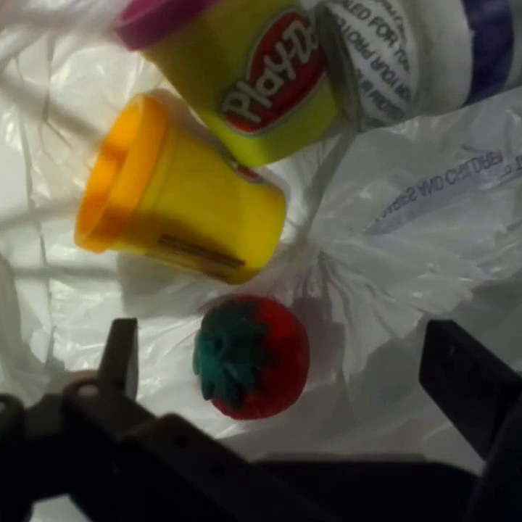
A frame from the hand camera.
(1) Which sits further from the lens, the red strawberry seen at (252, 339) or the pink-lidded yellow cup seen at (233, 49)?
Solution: As for the pink-lidded yellow cup seen at (233, 49) and the red strawberry seen at (252, 339), the farther away is the red strawberry.
